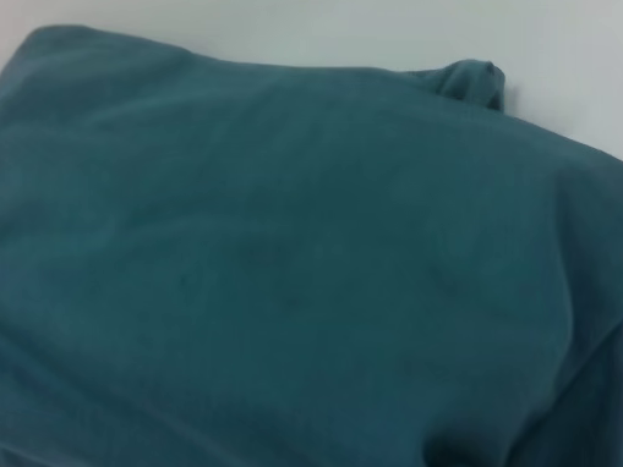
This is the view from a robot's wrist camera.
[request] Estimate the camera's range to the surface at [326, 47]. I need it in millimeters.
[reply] ~348 mm
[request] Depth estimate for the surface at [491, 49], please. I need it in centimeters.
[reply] ~33.2 cm
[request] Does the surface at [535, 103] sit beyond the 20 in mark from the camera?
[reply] no
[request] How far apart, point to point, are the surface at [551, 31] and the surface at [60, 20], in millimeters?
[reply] ~246 mm
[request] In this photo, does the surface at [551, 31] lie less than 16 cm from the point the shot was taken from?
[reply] no
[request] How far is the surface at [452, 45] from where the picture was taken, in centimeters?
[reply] ~33.6 cm
